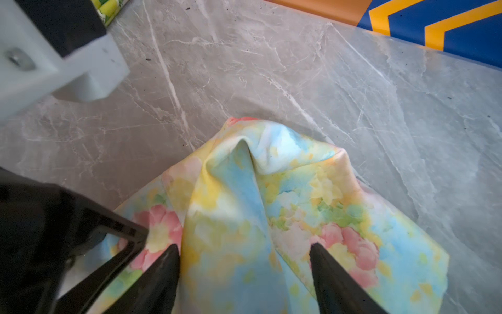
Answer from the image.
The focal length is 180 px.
1. Q: how far are the fingertips from the cloth @ (265, 193)? A rough figure will do. Say it as you would aloud.
six centimetres
